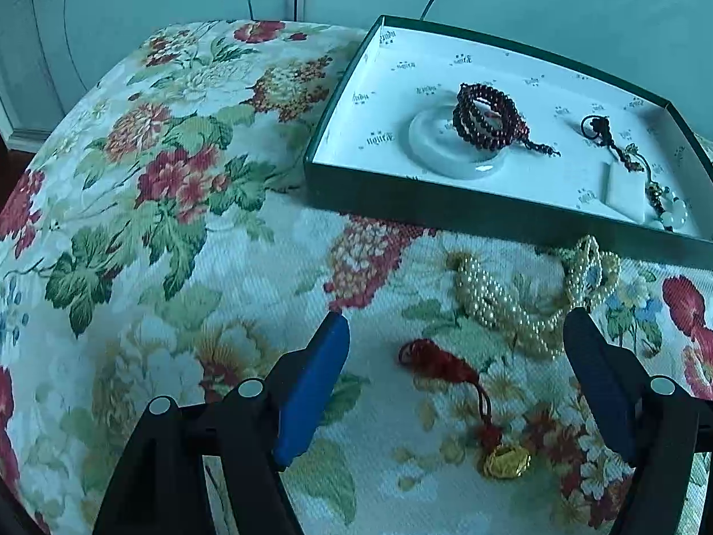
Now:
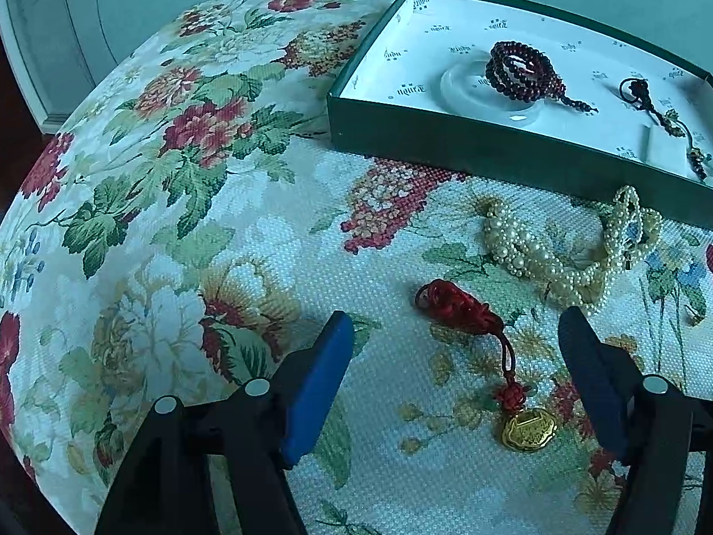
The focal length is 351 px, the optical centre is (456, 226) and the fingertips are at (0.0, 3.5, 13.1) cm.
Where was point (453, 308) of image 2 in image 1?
[432, 361]
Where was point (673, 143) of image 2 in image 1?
[633, 180]
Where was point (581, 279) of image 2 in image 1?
[546, 327]
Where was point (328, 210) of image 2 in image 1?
[309, 271]
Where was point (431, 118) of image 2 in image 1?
[404, 183]
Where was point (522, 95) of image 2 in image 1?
[488, 145]
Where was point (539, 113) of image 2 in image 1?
[504, 160]
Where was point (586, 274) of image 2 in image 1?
[550, 322]
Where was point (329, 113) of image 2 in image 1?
[305, 172]
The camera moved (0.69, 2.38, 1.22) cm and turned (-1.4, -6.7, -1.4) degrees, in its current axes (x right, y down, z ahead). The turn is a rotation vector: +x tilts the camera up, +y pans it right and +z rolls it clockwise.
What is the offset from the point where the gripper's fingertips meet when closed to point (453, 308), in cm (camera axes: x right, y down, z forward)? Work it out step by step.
Same point in image 1: (432, 361)
Lens distortion: too large to triangulate
Estimated depth ≈ 12.9 cm
Right of the camera = (x − centre x) × depth ÷ focal length = (453 − 456) × 12.9 ÷ 351 = -0.1 cm
Down from the camera = (y − centre y) × depth ÷ focal length = (308 − 226) × 12.9 ÷ 351 = 3.0 cm
From the fingertips = (right, down, depth) − fingertips = (-0.1, 3.0, 12.9) − (0.0, 3.5, 13.1) = (-0.1, -0.5, -0.2) cm
Would closing now pinch that exact spot? yes
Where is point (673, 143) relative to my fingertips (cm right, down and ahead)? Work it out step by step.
Same point in image 1: (633, 180)
Lens distortion: too large to triangulate
Estimated depth ≈ 23.1 cm
Right of the camera ≈ 17.0 cm
Down from the camera ≈ -6.5 cm
From the fingertips = (right, down, depth) − fingertips = (17.0, -6.5, 23.1) − (0.0, 3.5, 13.1) = (17.0, -10.0, 10.0) cm
Would closing now pinch that exact spot? no
